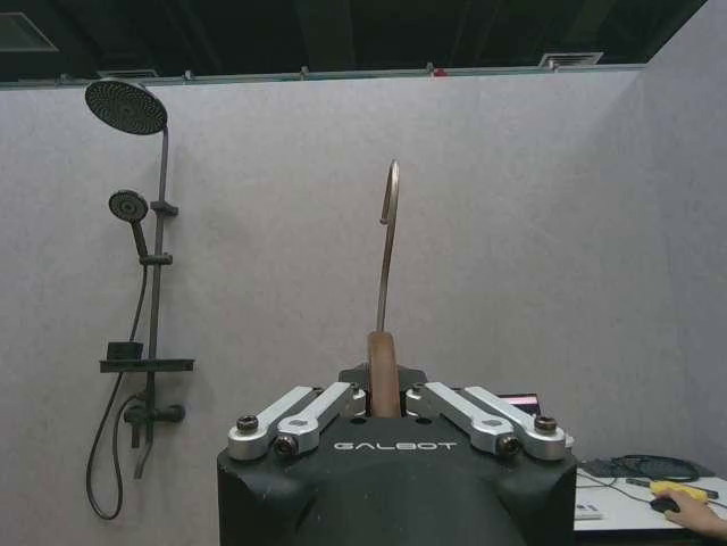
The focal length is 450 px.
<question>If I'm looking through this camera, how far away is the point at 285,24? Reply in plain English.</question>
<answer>The point at 285,24 appears at a camera distance of 411.9 centimeters.</answer>
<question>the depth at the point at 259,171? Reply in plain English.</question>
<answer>Seen from the camera, the point at 259,171 lies at a depth of 164.7 centimeters.</answer>
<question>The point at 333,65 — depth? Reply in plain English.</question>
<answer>The point at 333,65 sits 392.4 centimeters from the camera.</answer>
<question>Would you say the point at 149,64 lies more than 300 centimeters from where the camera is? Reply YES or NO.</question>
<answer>YES</answer>
